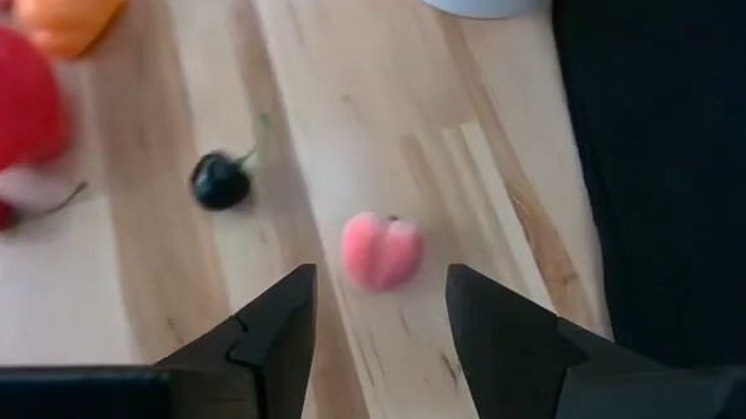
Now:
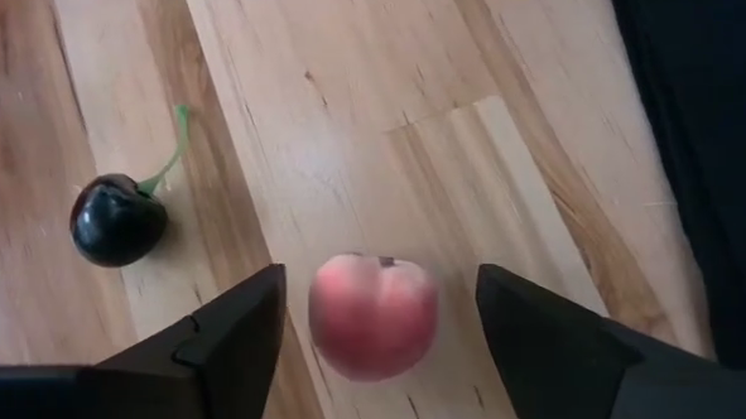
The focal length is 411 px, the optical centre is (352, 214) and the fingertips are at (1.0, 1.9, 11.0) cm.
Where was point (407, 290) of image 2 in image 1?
[404, 238]
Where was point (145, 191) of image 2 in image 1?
[238, 163]
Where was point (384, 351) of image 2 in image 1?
[386, 275]
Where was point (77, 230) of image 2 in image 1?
[195, 183]
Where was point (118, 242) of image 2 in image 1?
[218, 195]
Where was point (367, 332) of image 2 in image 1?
[376, 262]
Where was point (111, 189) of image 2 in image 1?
[220, 160]
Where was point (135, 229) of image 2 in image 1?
[233, 186]
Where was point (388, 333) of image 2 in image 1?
[389, 264]
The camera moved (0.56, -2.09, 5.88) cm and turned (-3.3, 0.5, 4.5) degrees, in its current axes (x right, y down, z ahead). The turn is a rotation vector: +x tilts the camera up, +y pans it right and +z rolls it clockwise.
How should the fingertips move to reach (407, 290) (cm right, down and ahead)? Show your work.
In image 1: (404, 238)
Lens distortion: small
Corrected for the turn = (404, 238) rotated by (3.3, -0.5, -4.5) degrees = (401, 210)
Disparity in y = 210 − 290 = -80 px
Pixels from centre = 210 − 214 = -4 px
Depth = (focal length × move down − pixels from centre × move ahead) ÷ disparity = (411 × (-2.09) − (-4) × 5.88) ÷ (-80) = (-858.99 − (-23.52)) ÷ (-80) = -835.47 ÷ (-80) = 10.4 cm
Right of the camera = (x − centre x) × depth ÷ focal length = (407 − 352) × 10.4 ÷ 411 = 1.4 cm
Down from the camera = (y − centre y) × depth ÷ focal length = (290 − 214) × 10.4 ÷ 411 = 1.9 cm
From the fingertips = (right, down, depth) − fingertips = (1.4, 1.9, 10.4) − (1.0, 1.9, 11.0) = (0.4, 0.0, -0.6) cm
Between the fingers? yes
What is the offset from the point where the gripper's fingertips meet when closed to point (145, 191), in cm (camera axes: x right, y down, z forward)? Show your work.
In image 1: (238, 163)
Lens distortion: small
Corrected for the turn = (238, 163) rotated by (3.3, -0.5, -4.5) degrees = (229, 148)
Disparity in x = 229 − 145 = 84 px
Pixels from centre = 229 − 352 = -123 px
Depth = (focal length × move right − pixels from centre × move ahead) ÷ disparity = (411 × 0.56 − (-123) × 5.88) ÷ 84 = (230.16 − (-723.24)) ÷ 84 = 953.4 ÷ 84 = 11.3 cm
Right of the camera = (x − centre x) × depth ÷ focal length = (145 − 352) × 11.3 ÷ 411 = -5.7 cm
Down from the camera = (y − centre y) × depth ÷ focal length = (191 − 214) × 11.3 ÷ 411 = -0.6 cm
From the fingertips = (right, down, depth) − fingertips = (-5.7, -0.6, 11.3) − (1.0, 1.9, 11.0) = (-6.7, -2.5, 0.3) cm
Between the fingers? no
